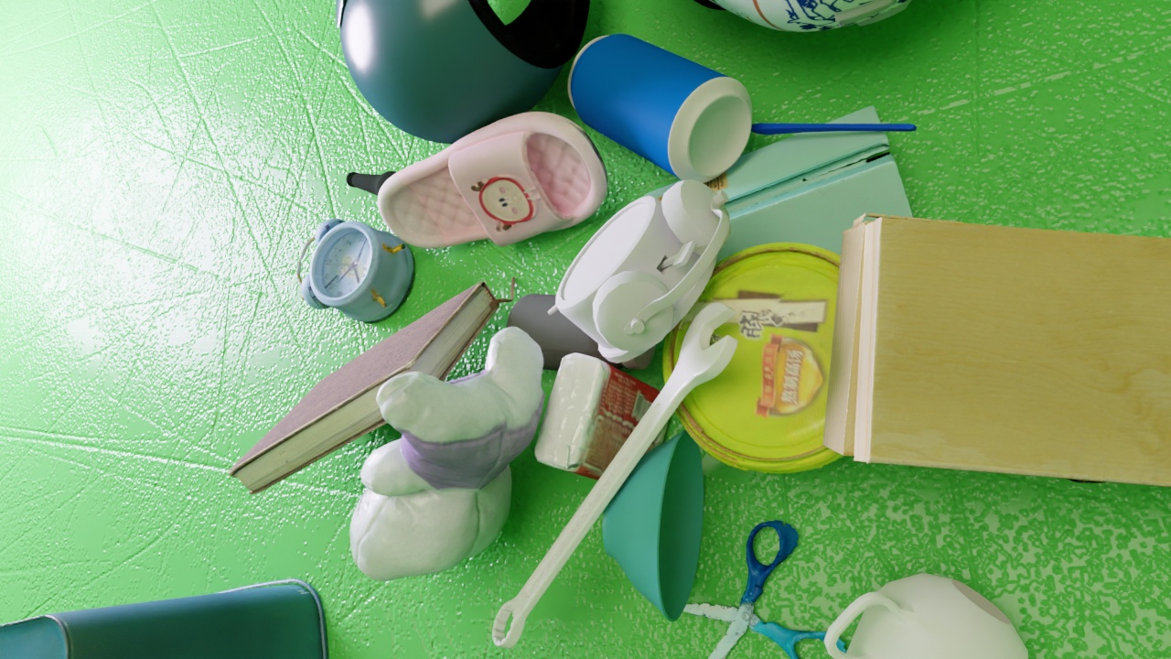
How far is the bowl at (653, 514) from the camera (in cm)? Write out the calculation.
Opposite edges: (680, 431), (669, 620)
Real span: about 12.3 cm
Apparent span = sqrt((680 - 669)^2 + (620 - 431)^2) = 189 px
Focal length: about 840 px
Depth = focal length * real span / apparent span = 840 * 12.3 / 189 = 54.7 cm
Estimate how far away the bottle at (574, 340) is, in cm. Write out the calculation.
Opposite edges: (516, 301), (642, 368)
Real span: about 11.0 cm
Apparent span = sqrt((642 - 516)^2 + (368 - 301)^2) = 143 px
Depth = focal length * real span / apparent span = 840 * 11.0 / 143 = 64.6 cm
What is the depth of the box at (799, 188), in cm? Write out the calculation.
Opposite edges: (710, 187), (900, 173)
Real span: about 14.0 cm
Apparent span = sqrt((900 - 710)^2 + (187 - 173)^2) = 191 px
Depth = focal length * real span / apparent span = 840 * 14.0 / 191 = 61.6 cm
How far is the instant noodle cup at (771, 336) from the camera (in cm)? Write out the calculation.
Opposite edges: (764, 244), (764, 472)
Real span: about 15.0 cm
Apparent span = 472 - 244 = 228 px
Depth = focal length * real span / apparent span = 840 * 15.0 / 228 = 55.3 cm
